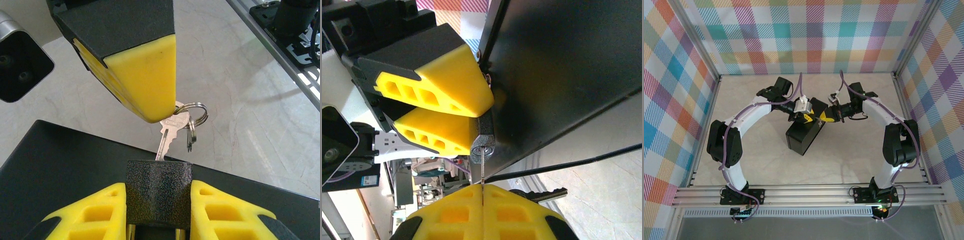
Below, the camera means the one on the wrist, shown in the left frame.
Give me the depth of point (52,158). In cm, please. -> I'd say 12.6 centimeters.
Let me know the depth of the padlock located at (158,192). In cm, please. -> Close to 8.5 centimeters.
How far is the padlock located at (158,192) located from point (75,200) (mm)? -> About 53 millimeters.
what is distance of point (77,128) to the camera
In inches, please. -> Close to 13.9 inches.
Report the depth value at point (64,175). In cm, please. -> Its depth is about 11.9 centimeters.
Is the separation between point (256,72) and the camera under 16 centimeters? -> no
